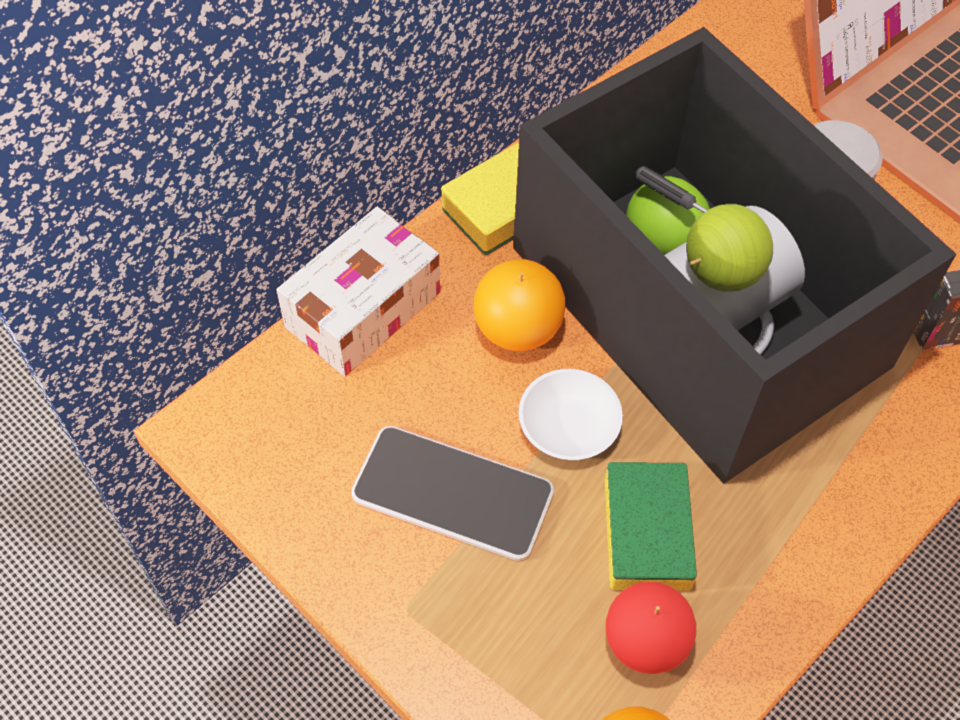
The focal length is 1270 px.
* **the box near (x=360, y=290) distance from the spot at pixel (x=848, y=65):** 22 inches
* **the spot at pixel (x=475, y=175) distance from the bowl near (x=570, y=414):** 10 inches
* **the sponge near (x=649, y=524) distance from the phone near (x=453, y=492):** 6 inches
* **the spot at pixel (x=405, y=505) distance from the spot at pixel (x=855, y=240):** 17 inches
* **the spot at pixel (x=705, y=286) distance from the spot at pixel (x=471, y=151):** 25 inches
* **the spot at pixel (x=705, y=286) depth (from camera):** 41 inches
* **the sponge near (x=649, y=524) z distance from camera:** 40 inches
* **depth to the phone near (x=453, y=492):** 41 inches
